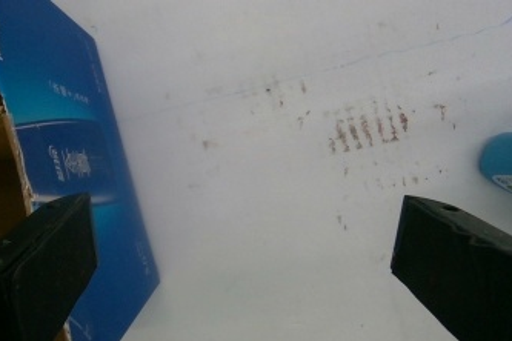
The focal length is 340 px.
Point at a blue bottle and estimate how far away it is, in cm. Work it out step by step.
Location: (509, 151)
Endpoints: (507, 132), (507, 189)
Apparent size = 189 - 132 = 57 px
True size ≈ 4.8 cm
Distance = focal length · true size / apparent size = 340 · 4.8 / 57 = 28.6 cm
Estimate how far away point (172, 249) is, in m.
0.33
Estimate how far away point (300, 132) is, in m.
0.31
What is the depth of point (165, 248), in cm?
33.0
